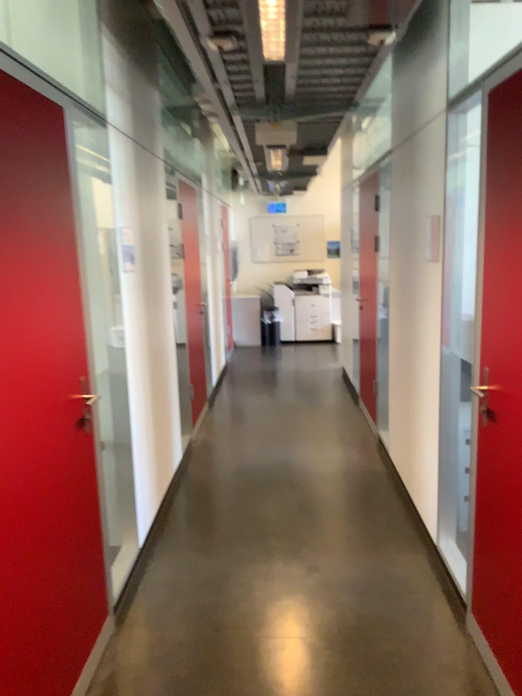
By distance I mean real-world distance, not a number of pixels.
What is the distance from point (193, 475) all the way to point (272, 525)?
2.90 feet

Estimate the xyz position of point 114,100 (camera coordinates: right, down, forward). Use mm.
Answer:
(-775, -1275, 3057)

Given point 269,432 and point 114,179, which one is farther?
point 269,432

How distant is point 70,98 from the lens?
6.98 feet

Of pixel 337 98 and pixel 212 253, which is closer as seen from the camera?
pixel 337 98

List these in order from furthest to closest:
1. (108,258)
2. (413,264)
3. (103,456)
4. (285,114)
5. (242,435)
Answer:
(242,435) > (413,264) > (285,114) > (108,258) > (103,456)

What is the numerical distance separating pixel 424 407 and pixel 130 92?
95.9 inches

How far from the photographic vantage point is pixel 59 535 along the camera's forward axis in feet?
6.05

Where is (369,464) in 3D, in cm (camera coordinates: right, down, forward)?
(80, 91, 419)

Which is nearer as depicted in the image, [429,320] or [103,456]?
[103,456]

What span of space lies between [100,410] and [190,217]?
2135 millimetres

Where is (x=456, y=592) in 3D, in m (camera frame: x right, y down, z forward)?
(0.91, 1.16, 2.64)

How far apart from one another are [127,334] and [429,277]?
5.91 feet

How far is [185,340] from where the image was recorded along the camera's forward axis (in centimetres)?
388

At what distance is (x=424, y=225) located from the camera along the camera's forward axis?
3.29 metres

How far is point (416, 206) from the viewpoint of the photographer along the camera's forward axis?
3.40 m

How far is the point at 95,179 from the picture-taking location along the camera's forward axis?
2.20 m

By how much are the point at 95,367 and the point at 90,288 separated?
295 mm

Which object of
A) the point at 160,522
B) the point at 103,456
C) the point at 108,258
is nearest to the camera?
the point at 103,456

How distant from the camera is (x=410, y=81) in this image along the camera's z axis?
3.43 metres

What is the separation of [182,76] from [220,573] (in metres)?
3.01

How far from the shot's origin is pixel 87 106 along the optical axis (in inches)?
86.5

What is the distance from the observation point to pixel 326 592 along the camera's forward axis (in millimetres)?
2637
